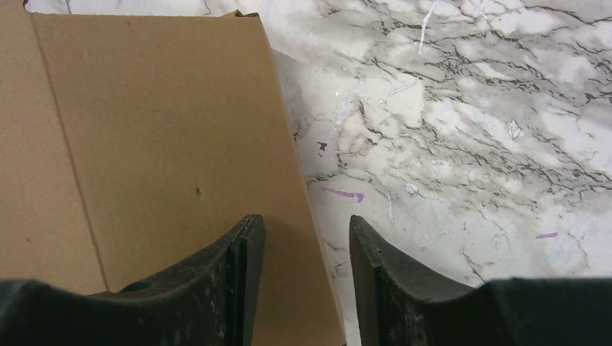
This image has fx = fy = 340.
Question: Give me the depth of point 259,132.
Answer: 6.4 inches

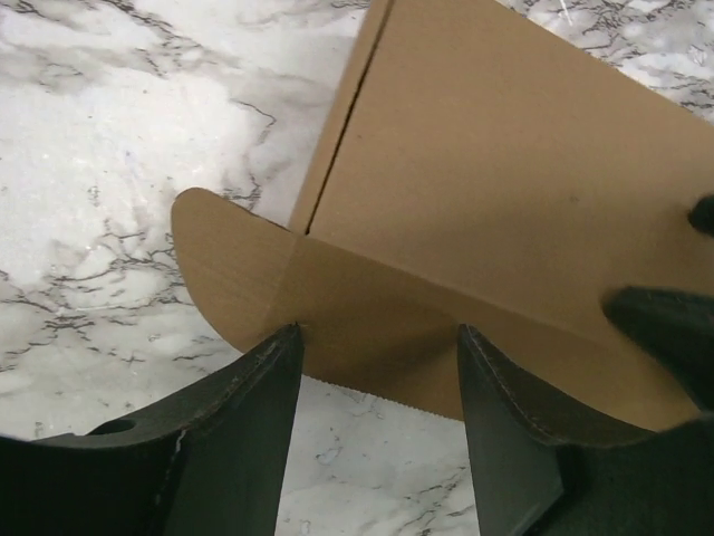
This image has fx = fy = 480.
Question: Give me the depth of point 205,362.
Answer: 7.4 inches

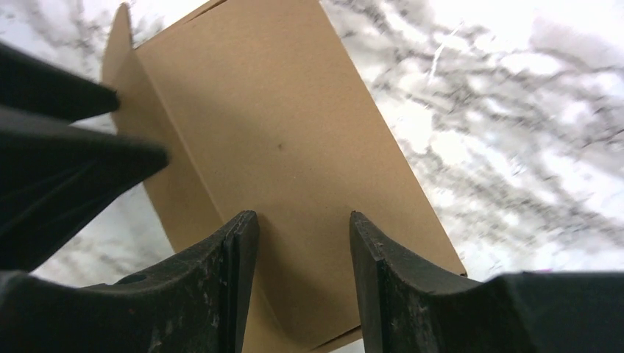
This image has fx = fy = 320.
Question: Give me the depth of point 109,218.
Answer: 8.8 inches

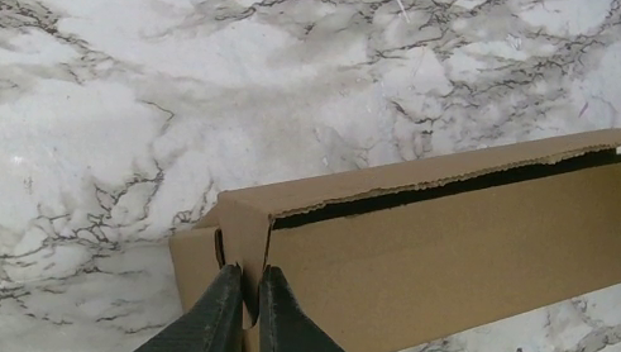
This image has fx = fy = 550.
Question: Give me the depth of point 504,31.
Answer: 13.0 inches

